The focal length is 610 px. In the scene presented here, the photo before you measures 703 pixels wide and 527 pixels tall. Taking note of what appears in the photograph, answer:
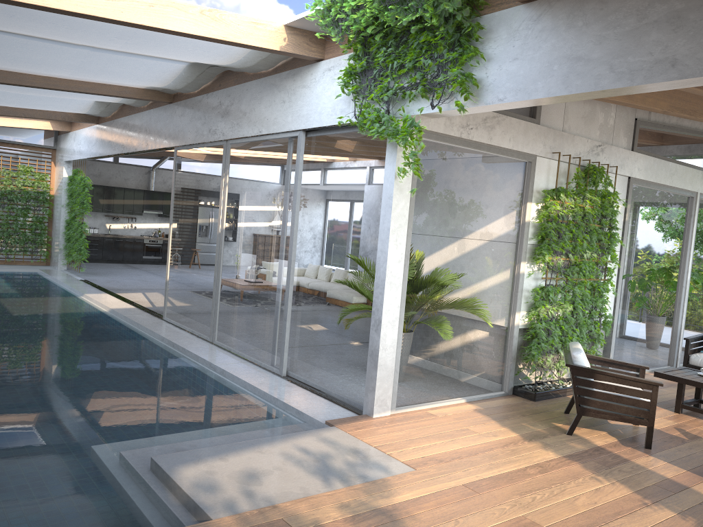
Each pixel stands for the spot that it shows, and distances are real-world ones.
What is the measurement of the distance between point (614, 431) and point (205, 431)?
12.3 ft

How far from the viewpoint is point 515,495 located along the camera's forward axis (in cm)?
412

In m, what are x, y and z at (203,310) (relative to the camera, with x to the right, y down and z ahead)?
(-2.07, 0.66, 8.50)

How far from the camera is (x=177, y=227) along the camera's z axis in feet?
30.6

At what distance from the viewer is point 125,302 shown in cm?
1110

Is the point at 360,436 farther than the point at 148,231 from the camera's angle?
No

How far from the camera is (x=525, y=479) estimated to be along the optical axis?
174 inches

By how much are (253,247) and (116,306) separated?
14.4ft

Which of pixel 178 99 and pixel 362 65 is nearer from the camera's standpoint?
pixel 362 65

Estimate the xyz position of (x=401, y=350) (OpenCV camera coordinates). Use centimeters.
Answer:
(48, 82, 574)

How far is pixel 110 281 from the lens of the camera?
45.7 feet

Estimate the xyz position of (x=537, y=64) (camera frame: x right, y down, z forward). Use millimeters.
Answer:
(1296, -1387, 4235)

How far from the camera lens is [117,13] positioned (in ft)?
16.6

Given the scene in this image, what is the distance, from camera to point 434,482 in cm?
421

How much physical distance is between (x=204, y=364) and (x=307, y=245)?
204 centimetres

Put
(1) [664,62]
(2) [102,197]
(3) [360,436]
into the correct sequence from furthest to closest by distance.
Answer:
(2) [102,197] > (3) [360,436] > (1) [664,62]

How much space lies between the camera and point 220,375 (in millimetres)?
6885

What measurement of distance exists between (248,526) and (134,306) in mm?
8053

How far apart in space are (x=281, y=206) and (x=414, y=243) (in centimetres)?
190

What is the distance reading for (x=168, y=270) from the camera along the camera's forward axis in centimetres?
958

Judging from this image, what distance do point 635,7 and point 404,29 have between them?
200 cm

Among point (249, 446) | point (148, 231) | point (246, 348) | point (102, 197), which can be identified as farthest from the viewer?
point (148, 231)

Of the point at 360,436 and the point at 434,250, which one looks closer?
the point at 360,436
